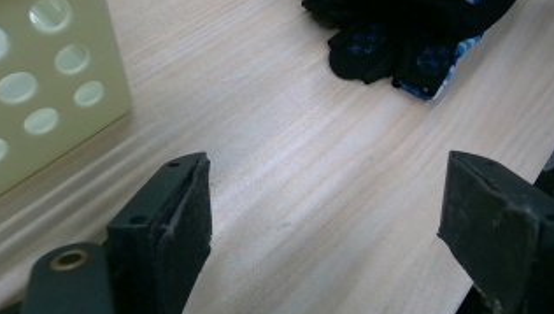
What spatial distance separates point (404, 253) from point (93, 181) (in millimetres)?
105

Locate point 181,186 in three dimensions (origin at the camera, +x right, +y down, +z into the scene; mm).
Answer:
(-20, 6, 80)

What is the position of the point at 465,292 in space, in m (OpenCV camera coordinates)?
(0.062, 0.044, 0.121)

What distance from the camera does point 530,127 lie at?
0.521 ft

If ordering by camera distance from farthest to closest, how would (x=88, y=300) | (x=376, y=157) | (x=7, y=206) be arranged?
(x=376, y=157) → (x=7, y=206) → (x=88, y=300)

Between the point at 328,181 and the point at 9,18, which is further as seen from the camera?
the point at 328,181

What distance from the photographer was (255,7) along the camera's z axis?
177mm

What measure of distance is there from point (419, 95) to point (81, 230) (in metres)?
0.14

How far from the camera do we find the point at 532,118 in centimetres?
16.1

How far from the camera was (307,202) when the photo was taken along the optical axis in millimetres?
131

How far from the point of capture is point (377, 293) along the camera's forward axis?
0.12 m

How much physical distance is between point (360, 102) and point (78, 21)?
0.10m

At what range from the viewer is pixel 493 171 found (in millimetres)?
81

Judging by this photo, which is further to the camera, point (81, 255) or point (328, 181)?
point (328, 181)

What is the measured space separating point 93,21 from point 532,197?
110 mm

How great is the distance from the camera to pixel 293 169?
0.450 ft

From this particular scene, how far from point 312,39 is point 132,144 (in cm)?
9.0

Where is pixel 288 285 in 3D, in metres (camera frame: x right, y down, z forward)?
(0.004, 0.039, 0.117)

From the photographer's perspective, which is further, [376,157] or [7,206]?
[376,157]

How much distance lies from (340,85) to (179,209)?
10.4 centimetres

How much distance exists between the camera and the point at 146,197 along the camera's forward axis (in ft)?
0.24

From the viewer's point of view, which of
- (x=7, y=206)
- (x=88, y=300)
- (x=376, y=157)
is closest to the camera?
(x=88, y=300)

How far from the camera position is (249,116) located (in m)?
0.15
